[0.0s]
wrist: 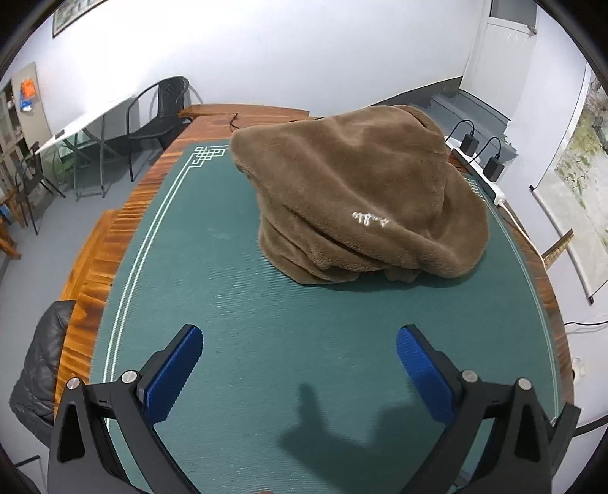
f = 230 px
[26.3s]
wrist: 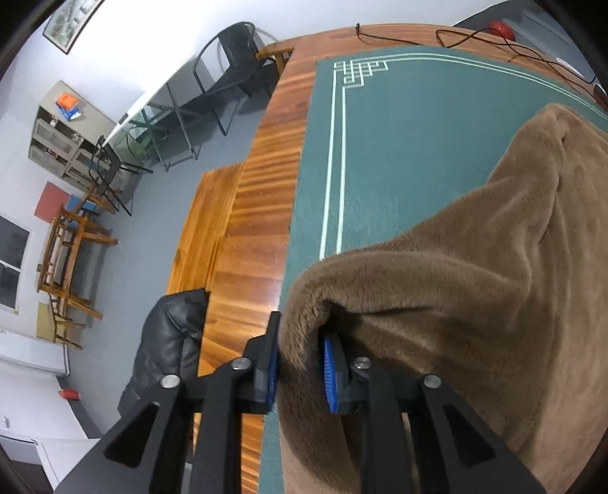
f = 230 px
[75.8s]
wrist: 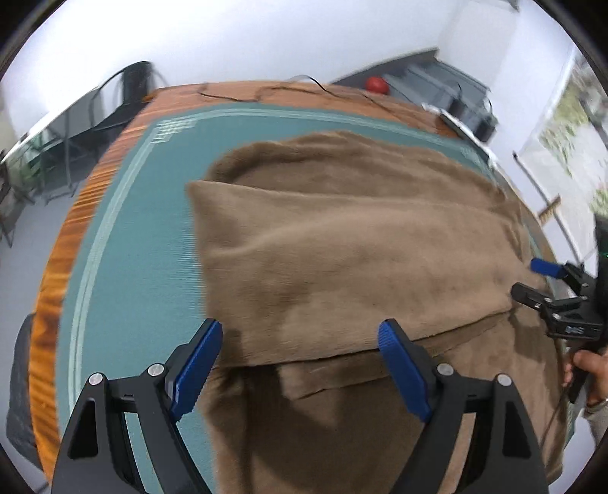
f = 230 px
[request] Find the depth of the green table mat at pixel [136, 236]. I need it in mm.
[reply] about 193 mm
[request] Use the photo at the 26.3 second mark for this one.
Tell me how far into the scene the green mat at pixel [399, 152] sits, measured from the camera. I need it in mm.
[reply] about 163 mm
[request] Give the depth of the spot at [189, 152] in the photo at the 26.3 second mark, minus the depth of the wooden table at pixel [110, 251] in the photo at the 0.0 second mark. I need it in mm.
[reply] 1405 mm
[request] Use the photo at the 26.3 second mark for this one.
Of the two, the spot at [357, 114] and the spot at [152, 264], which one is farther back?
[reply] the spot at [152, 264]
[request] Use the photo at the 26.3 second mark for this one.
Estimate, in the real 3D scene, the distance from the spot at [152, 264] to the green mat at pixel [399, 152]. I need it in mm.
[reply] about 1680 mm
